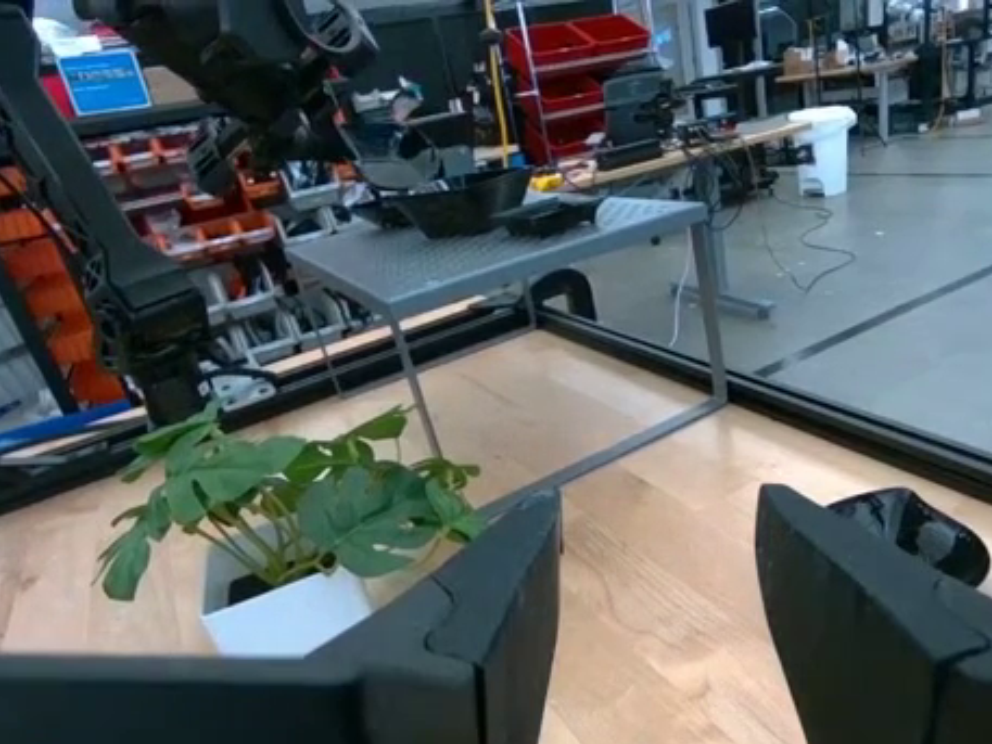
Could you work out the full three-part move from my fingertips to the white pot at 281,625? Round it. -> Left by 15 centimetres / down by 16 centimetres / forward by 17 centimetres.
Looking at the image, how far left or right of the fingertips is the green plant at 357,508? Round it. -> Left by 11 centimetres.
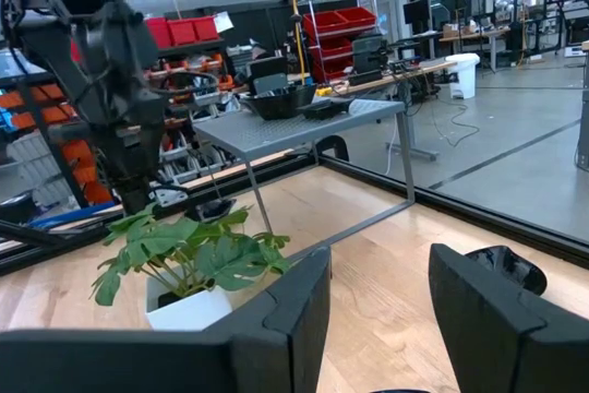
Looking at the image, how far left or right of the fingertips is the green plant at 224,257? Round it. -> Left by 11 centimetres.
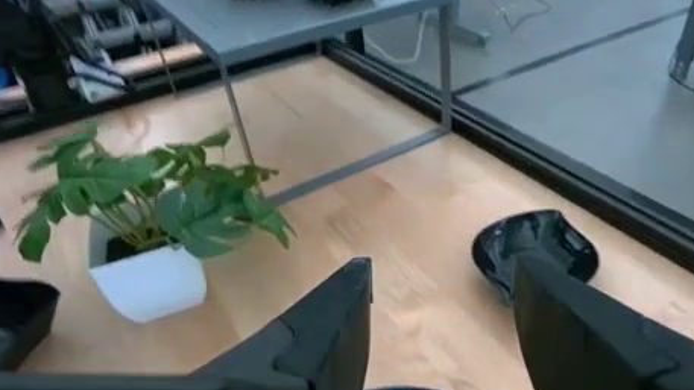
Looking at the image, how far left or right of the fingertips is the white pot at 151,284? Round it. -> Left by 18 centimetres.
